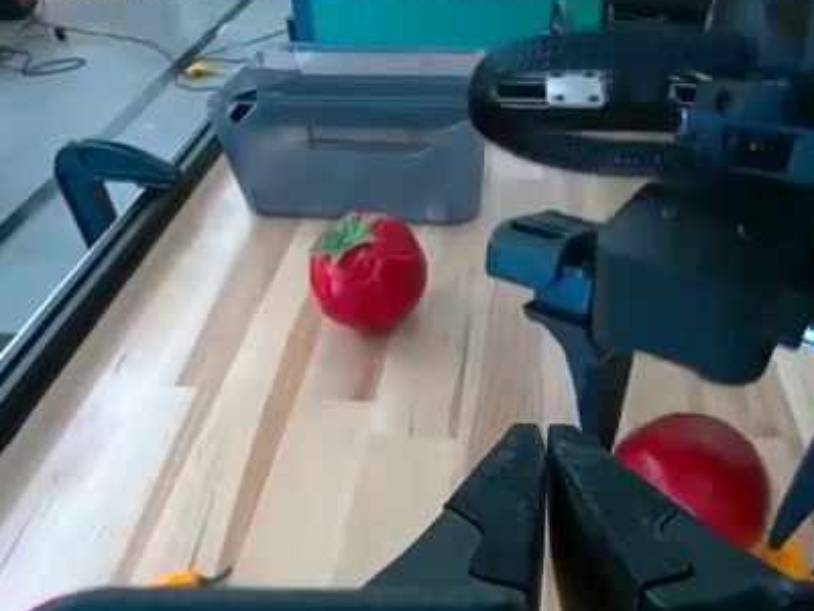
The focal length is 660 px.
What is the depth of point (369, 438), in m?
0.34
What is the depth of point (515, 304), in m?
0.41
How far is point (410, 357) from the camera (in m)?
0.38
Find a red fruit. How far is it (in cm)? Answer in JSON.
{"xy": [369, 257], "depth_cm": 36.0}
